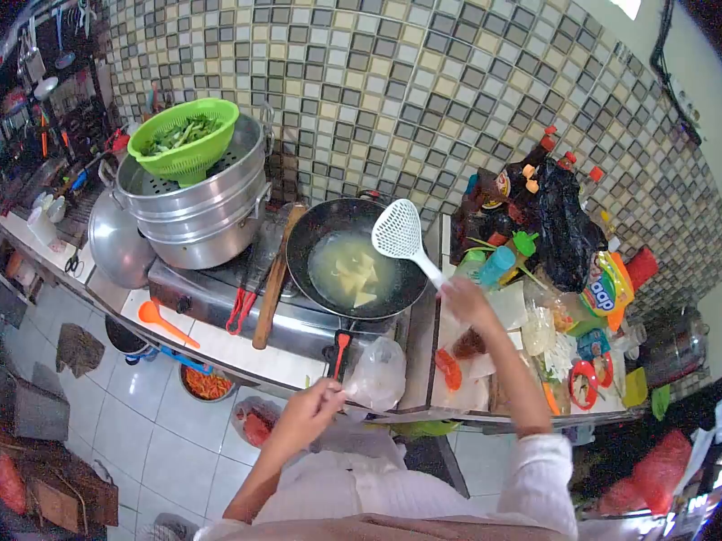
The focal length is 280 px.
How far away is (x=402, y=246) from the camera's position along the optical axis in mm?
584

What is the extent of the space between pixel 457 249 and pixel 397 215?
0.821ft

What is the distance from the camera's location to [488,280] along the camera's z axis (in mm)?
572

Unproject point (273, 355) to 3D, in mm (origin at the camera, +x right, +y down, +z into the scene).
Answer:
(-227, 220, 669)

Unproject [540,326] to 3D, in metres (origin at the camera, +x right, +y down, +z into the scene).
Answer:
(0.455, 0.138, 0.584)

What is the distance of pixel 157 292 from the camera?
0.646 meters

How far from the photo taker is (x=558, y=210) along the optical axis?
494mm

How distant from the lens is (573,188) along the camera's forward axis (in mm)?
464

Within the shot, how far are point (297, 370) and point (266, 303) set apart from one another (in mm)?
196

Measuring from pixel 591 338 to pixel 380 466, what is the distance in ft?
2.461

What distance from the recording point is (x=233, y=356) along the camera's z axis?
0.670m

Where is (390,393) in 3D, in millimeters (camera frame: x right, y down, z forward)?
(68, 280, 589)

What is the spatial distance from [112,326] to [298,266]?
1.222 m

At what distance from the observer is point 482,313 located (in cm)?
38.0

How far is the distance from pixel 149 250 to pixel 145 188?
23.1 centimetres

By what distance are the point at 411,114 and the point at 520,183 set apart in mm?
309

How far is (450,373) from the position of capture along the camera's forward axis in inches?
21.59

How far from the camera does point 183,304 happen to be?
65.0cm
